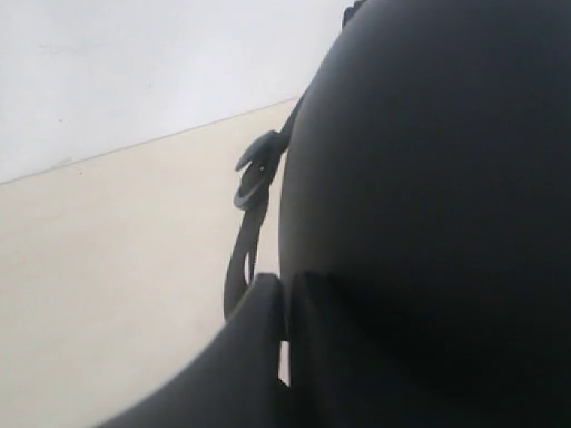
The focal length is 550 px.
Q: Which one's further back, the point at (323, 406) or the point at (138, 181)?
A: My answer is the point at (138, 181).
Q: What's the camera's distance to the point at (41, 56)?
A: Approximately 47.4 cm.
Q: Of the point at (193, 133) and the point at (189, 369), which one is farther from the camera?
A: That would be the point at (193, 133).
